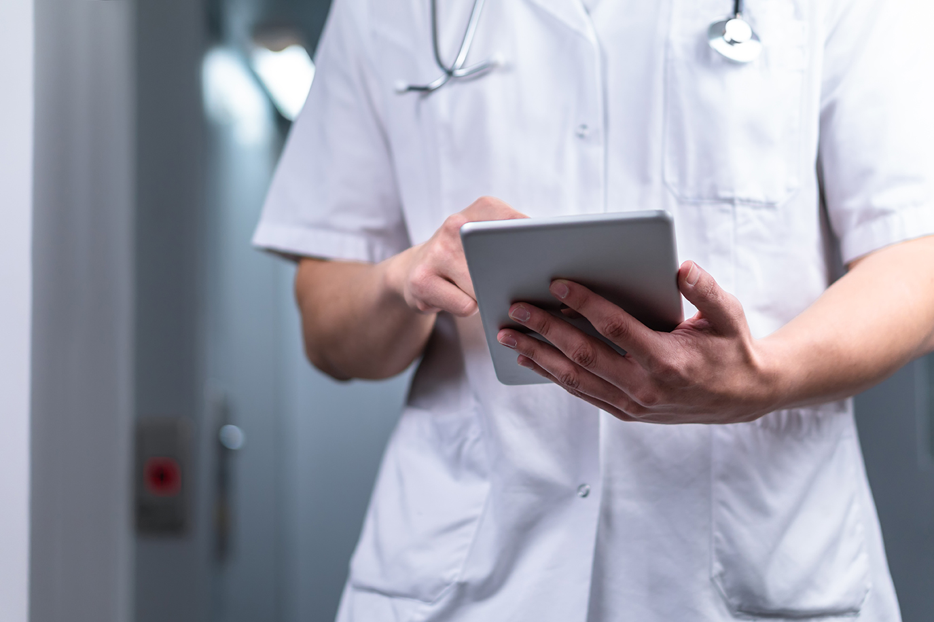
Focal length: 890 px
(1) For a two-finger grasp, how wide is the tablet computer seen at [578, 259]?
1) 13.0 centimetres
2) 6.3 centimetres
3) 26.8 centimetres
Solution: 1
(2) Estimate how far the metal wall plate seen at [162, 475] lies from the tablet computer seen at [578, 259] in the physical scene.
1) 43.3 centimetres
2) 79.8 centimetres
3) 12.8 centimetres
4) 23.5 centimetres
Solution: 2
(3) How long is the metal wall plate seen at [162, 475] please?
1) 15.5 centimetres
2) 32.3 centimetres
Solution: 1
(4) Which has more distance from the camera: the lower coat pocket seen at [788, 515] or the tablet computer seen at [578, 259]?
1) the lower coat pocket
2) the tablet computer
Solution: 1
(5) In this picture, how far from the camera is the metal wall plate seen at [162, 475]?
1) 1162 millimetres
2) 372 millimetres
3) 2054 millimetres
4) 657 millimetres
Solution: 1
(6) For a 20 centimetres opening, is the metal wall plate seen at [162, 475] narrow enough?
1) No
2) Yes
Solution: 2
